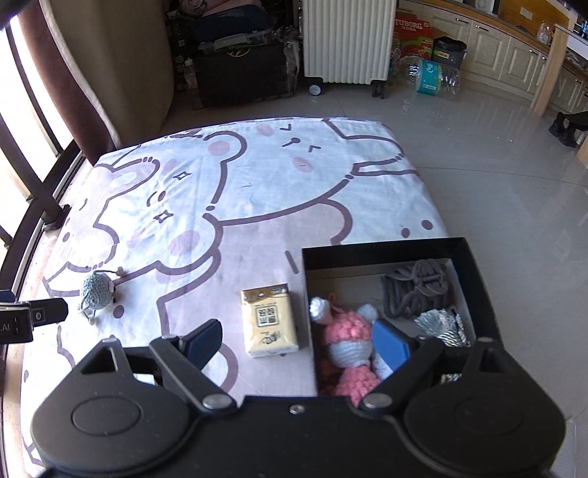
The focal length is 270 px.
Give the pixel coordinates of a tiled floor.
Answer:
[495, 165]

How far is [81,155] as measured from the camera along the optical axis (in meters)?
0.667

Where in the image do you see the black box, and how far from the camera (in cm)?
(386, 250), 29.9 cm

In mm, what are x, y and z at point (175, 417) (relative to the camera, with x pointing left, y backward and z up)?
(27, -47, -35)

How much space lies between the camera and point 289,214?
40.0 centimetres

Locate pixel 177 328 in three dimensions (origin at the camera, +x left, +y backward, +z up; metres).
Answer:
(0.151, -0.308, -0.090)

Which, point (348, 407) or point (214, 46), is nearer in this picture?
point (348, 407)

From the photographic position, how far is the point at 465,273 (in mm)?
289

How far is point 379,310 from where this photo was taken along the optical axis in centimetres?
31.3

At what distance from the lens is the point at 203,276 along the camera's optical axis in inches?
13.64

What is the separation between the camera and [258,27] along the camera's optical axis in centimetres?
76.4

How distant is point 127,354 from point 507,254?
0.771 meters

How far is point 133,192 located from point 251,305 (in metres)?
0.361

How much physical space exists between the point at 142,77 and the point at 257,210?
0.713 metres

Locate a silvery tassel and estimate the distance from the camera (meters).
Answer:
[441,325], 0.266 meters

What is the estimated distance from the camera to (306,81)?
3.162 feet

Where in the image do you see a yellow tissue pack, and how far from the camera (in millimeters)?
[270, 318], 288 millimeters

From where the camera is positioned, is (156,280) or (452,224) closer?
(156,280)

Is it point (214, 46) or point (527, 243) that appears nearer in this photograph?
point (527, 243)

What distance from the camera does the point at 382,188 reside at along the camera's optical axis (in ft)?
1.409

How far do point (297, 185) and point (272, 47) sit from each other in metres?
0.752

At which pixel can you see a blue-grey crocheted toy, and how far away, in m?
(96,292), 0.291 m
